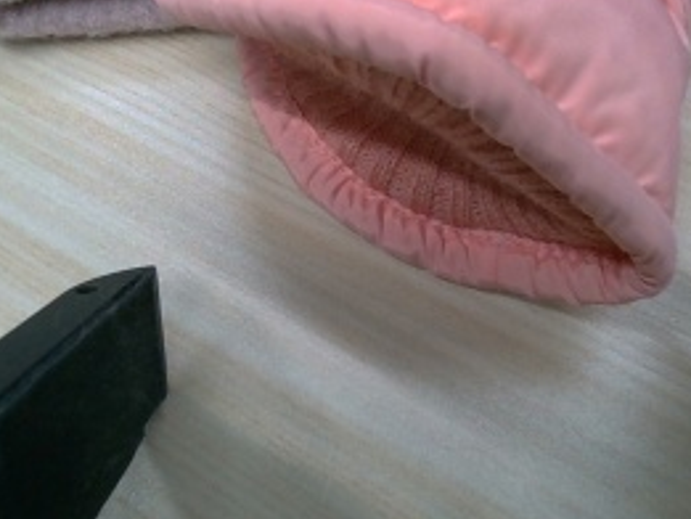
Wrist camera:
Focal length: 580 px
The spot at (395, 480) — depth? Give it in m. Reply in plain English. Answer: The distance from the camera to the spot at (395, 480) is 0.093 meters.
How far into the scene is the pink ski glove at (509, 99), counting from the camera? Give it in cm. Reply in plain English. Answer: From the viewpoint of this photo, the pink ski glove at (509, 99) is 7.0 centimeters away.
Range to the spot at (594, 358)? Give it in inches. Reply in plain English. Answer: In this image, the depth of the spot at (594, 358) is roughly 3.9 inches.
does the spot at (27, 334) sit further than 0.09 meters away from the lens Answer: no
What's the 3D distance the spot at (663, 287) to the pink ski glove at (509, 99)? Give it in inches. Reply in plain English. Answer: The direct distance between the spot at (663, 287) and the pink ski glove at (509, 99) works out to 1.6 inches.
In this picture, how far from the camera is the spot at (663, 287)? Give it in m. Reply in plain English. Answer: The z-distance from the camera to the spot at (663, 287) is 0.085 meters.
